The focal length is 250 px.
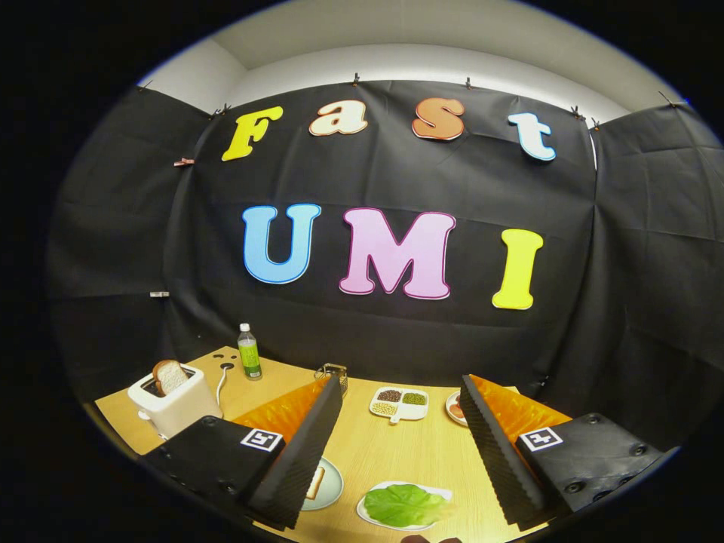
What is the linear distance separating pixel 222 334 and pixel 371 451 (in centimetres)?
89.0

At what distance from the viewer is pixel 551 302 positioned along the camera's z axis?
0.68 meters

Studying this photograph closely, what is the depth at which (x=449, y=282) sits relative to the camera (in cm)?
75.0

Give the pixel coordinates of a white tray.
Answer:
(366, 516)

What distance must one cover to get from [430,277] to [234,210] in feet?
2.77

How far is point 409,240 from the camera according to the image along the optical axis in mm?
770

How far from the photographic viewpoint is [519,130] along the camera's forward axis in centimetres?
66.7

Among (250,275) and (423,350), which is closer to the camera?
(423,350)

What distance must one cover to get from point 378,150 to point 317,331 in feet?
2.52

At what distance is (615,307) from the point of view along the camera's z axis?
0.50 m

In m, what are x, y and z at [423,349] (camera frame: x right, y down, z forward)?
(0.199, 0.301, 0.772)

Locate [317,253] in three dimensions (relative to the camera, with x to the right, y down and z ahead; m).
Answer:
(-0.156, -0.073, 0.841)

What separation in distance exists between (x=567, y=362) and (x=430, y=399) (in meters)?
0.57

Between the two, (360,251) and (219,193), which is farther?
(219,193)

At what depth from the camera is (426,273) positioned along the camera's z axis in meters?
0.76

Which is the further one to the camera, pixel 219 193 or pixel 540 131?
pixel 219 193

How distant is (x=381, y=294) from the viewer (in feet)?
2.61

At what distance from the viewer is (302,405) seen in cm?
10.7
